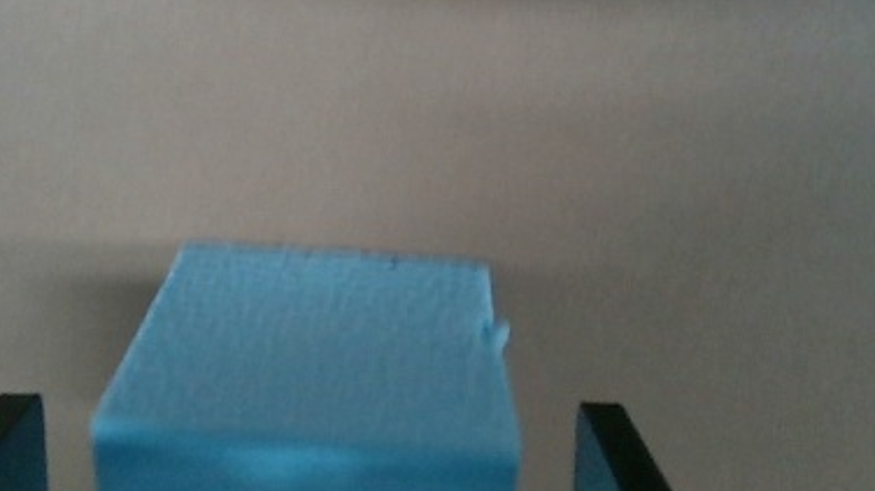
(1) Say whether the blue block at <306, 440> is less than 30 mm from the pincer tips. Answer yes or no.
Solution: no
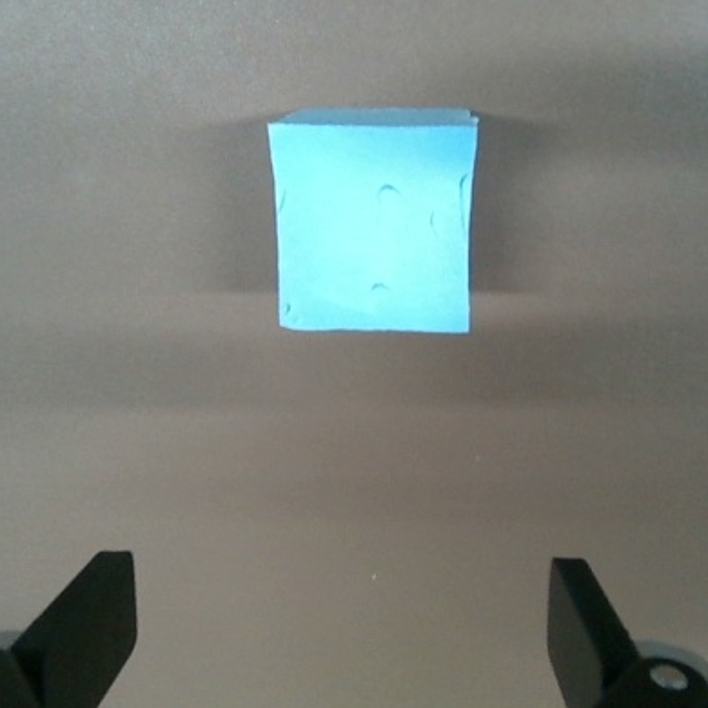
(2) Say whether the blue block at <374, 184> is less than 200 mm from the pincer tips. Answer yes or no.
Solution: yes
